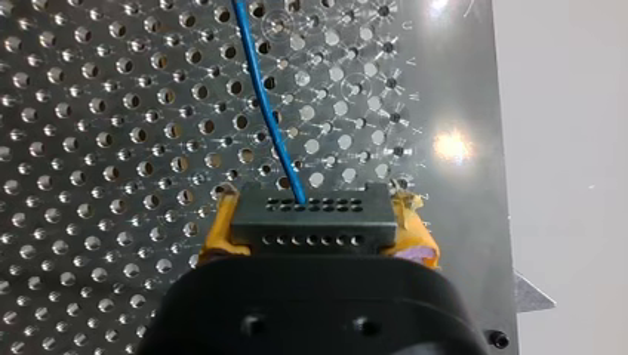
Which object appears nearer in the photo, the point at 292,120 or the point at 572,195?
the point at 292,120

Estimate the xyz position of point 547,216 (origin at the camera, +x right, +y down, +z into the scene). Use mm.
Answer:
(154, 22, 292)

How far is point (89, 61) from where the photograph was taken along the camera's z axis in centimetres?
25.6

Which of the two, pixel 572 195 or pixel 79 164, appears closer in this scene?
pixel 79 164

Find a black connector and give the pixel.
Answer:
[311, 218]

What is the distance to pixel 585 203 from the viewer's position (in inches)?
11.49

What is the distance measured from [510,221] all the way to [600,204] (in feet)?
0.199

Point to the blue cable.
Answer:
(267, 111)

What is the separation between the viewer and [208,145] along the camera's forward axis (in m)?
0.264

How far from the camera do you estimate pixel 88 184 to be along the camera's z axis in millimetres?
266

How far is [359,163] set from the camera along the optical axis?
26.6 centimetres

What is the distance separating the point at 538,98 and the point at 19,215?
1.069ft

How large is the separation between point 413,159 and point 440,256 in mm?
63

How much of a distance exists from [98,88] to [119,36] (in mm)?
32

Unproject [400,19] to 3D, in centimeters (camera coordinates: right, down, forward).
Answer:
(5.1, -9.4, 25.5)

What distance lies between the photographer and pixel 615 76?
279 mm

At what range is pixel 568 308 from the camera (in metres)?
0.303

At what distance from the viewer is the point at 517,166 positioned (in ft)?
0.936
